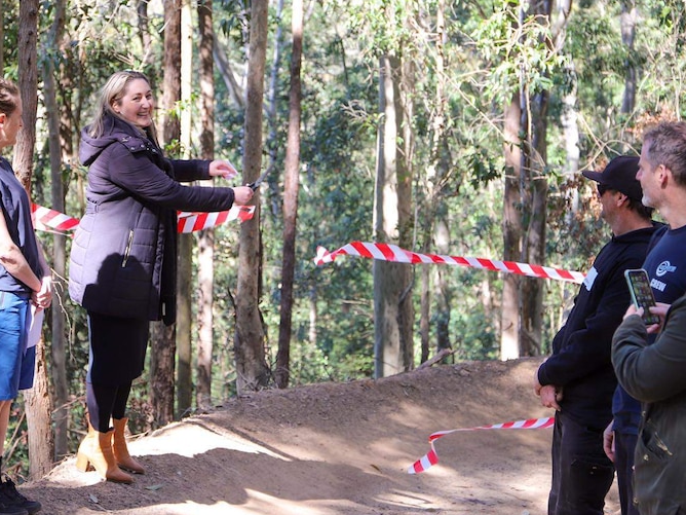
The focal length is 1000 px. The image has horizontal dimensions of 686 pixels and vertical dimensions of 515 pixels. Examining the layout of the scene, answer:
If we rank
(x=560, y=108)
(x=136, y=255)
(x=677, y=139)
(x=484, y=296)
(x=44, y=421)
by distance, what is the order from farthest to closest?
(x=484, y=296) → (x=560, y=108) → (x=44, y=421) → (x=136, y=255) → (x=677, y=139)

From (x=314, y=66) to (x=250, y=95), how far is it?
559 inches

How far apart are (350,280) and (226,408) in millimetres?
19448

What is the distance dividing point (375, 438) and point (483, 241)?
72.6 feet

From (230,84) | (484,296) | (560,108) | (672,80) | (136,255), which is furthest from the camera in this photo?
(484,296)

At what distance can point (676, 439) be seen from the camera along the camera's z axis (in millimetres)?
2803

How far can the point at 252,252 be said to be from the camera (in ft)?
38.3

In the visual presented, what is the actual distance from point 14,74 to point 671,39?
9806 millimetres

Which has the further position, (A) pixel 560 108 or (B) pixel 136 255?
(A) pixel 560 108

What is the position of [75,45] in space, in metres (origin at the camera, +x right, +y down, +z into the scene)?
(-4.05, -3.20, 15.22)

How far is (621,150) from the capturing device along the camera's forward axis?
19015 mm

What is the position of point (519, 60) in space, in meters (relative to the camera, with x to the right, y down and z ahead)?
(2.29, -2.57, 13.05)

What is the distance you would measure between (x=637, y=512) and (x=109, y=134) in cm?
328

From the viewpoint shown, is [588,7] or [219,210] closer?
[219,210]

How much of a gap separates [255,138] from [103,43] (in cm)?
597

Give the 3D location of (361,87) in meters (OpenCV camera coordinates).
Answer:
(0.43, -3.84, 22.71)

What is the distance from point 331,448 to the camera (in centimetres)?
799

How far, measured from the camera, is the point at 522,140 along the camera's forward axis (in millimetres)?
14441

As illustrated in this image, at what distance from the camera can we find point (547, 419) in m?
7.42

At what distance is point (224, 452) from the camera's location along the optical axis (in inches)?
271

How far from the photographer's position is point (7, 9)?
15.7 m

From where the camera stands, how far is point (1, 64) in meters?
8.82
